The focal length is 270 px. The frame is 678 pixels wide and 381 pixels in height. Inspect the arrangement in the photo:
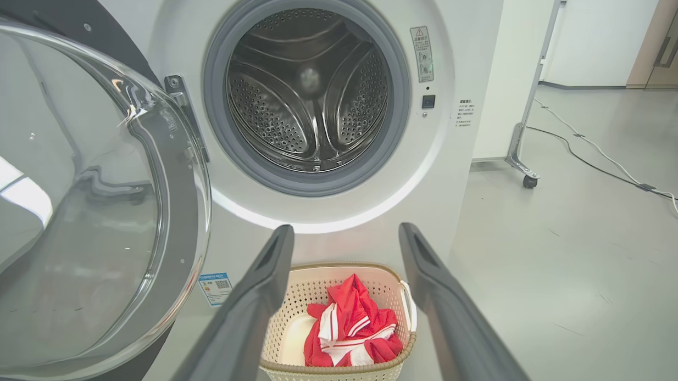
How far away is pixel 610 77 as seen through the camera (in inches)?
86.84

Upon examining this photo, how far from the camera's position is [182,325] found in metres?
0.59

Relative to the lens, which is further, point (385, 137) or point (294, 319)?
point (294, 319)

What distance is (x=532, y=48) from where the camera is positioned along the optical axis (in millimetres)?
879

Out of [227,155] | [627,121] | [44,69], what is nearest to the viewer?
[44,69]

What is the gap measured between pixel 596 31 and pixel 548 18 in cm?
191.1

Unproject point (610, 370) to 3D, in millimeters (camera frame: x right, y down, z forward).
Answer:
(490, 326, 459)

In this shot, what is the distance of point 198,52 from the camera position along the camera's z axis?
362mm

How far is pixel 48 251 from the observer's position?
0.20 metres

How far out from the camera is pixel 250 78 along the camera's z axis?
1.312ft

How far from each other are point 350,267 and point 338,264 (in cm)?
2.5

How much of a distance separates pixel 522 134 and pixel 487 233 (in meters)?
0.54

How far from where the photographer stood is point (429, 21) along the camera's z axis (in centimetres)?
36.0

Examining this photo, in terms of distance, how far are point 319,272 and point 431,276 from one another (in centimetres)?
49.9

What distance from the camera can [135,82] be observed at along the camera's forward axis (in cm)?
23.2

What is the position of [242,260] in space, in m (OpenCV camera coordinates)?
(-0.188, 0.138, 0.537)

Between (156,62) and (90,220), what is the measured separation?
0.23 metres

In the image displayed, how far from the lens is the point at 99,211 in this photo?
235mm

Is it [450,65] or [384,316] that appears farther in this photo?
[384,316]

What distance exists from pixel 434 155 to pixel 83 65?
0.45 m

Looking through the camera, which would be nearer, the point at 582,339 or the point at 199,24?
the point at 199,24

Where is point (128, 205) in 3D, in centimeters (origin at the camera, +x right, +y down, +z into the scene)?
(-20.1, 1.4, 25.8)

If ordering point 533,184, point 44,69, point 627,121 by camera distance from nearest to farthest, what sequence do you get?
1. point 44,69
2. point 533,184
3. point 627,121
